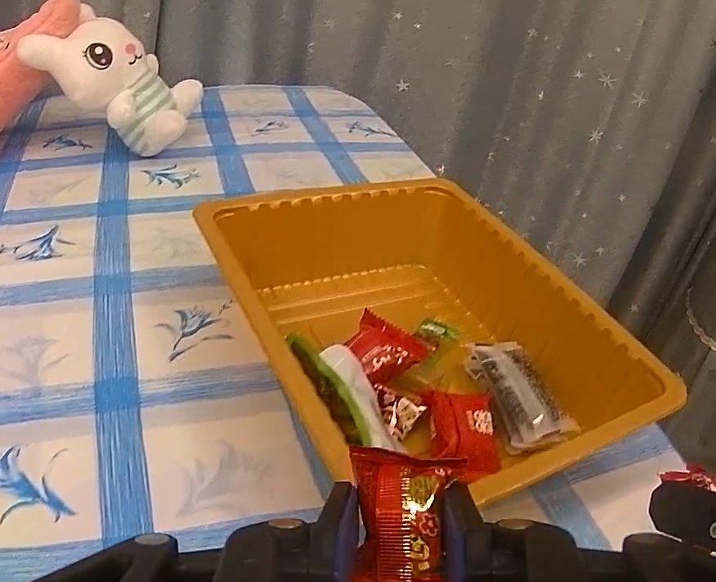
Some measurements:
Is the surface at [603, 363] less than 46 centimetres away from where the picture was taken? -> Yes
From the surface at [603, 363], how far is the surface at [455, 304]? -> Best guess: 135 millimetres.
